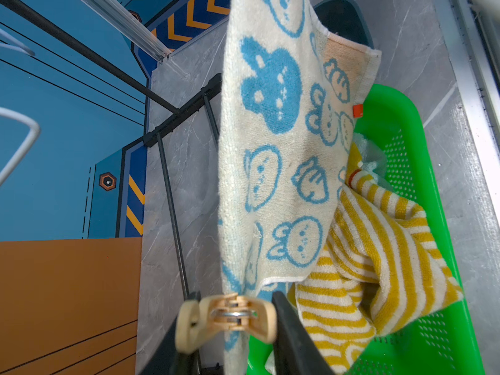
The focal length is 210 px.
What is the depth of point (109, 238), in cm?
53.5
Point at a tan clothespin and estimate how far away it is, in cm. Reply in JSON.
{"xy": [230, 317], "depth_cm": 7.5}
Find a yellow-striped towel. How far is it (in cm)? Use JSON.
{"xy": [382, 246], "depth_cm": 21.0}
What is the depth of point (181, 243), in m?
0.529
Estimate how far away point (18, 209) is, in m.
0.401
